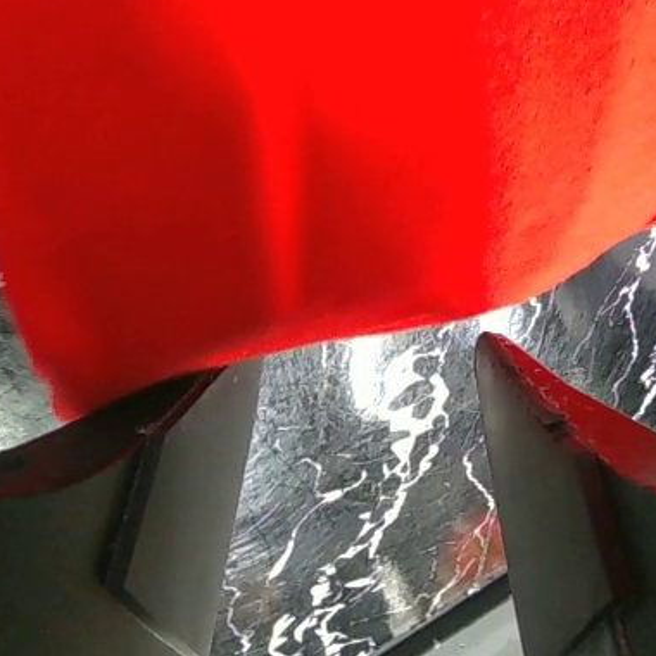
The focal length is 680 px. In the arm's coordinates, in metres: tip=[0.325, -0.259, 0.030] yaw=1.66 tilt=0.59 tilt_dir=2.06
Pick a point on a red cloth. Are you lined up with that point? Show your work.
Red cloth: pixel (335, 66)
Going straight down, the gripper lands at: (357, 341)
Gap right in the picture ≈ -0.002 m
Gap up in the picture ≈ 0.063 m
Picture right, in the arm's axes = (cos(yaw), sin(yaw)) = (cos(1.66), sin(1.66)) = (-0.089, 0.996)
Picture up, in the arm's axes = (-sin(yaw), cos(yaw)) = (-0.996, -0.089)
Move = gap right · picture right + gap up · picture up = -0.002 · (-0.089, 0.996) + 0.063 · (-0.996, -0.089) = (-0.063, -0.008) m
Target = tip + move = (0.325, -0.259) + (-0.063, -0.008) = (0.262, -0.267) m
Length of the move = √((-0.063)² + (-0.008)²) = 0.064 m
Lined up (within 0.02 m)? 0.064 ≥ 0.02, so no
